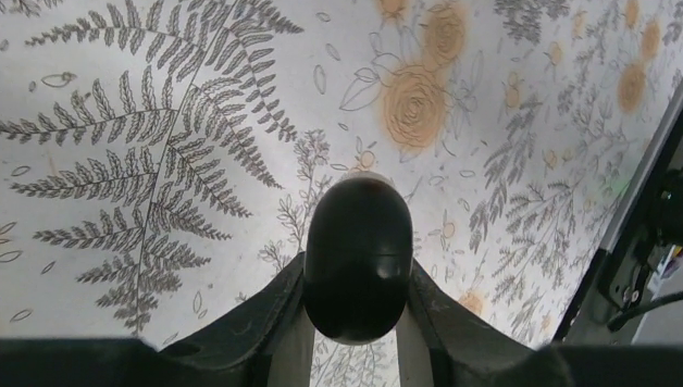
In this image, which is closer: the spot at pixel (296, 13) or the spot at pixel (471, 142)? the spot at pixel (296, 13)
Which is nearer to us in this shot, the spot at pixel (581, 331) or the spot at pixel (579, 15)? the spot at pixel (579, 15)
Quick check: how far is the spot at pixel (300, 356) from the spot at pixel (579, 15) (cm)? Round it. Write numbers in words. thirty centimetres
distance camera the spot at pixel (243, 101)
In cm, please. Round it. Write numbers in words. nineteen centimetres
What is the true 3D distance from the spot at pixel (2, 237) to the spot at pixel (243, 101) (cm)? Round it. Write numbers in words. ten centimetres
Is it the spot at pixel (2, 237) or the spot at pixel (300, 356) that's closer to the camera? the spot at pixel (300, 356)
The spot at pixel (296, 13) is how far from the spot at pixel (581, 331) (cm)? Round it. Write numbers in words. thirty-five centimetres
